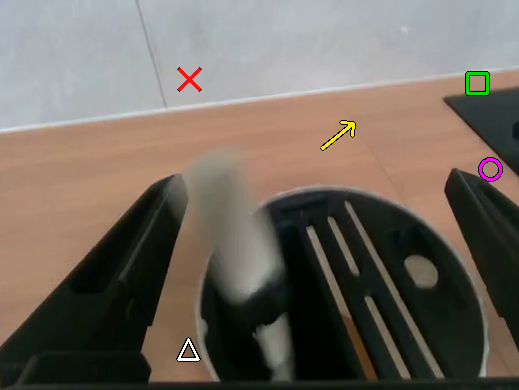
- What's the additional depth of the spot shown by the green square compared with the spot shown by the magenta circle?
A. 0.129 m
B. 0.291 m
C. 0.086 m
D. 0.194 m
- D
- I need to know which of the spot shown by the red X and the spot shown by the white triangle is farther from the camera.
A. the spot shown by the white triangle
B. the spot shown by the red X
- B
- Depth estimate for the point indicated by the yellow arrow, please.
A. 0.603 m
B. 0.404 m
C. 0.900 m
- A
